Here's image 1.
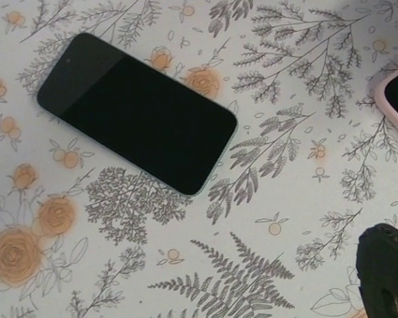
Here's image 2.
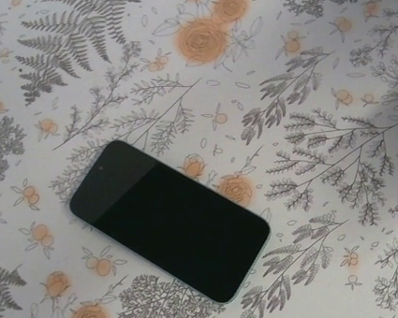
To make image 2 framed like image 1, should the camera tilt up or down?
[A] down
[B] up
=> [A] down
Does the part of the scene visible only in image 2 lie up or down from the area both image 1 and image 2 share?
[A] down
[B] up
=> [B] up
